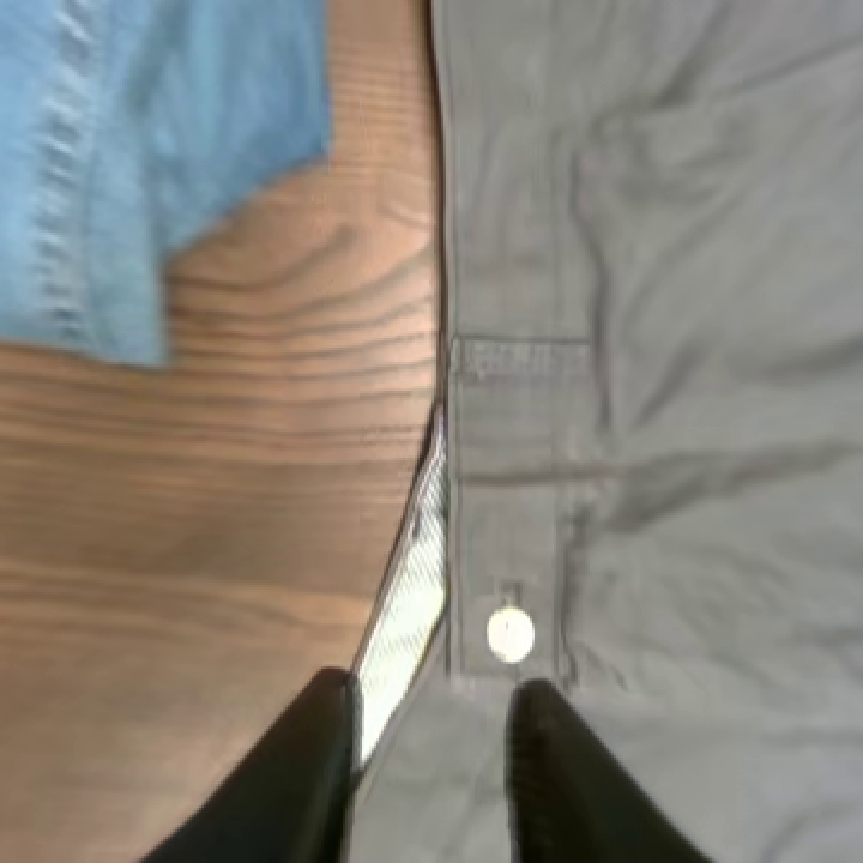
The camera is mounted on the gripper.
Q: If the gripper moves 0.3 m forward, will its fingertips undershoot the grey cloth located at 828,214?
A: no
Q: Would the fingers be to the left of the grey cloth located at 828,214 in this picture?
A: yes
